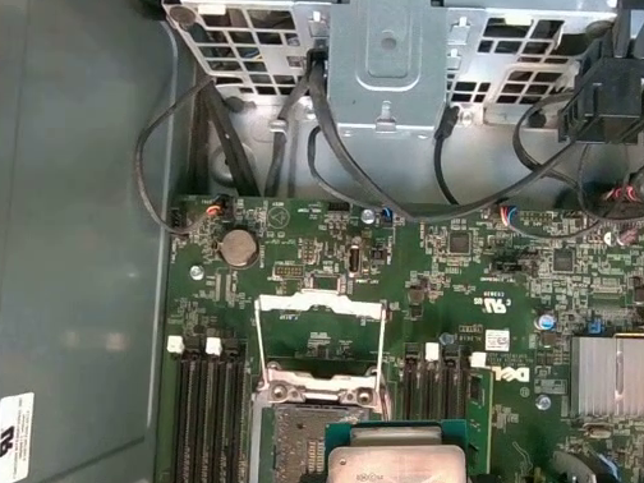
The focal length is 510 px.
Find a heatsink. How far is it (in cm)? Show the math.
Location: (615, 371)
Endpoints: (616, 337), (616, 415)
Size in the image = 415 - 337 = 78 px
Physical size ≈ 4.1 cm
Depth = focal length × physical size / size in the image = 510 × 4.1 / 78 = 26.8 cm
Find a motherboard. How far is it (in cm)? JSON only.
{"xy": [578, 352], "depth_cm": 26.8}
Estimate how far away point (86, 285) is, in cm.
21.0
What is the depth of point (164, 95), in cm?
27.4
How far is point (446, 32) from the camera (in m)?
0.207
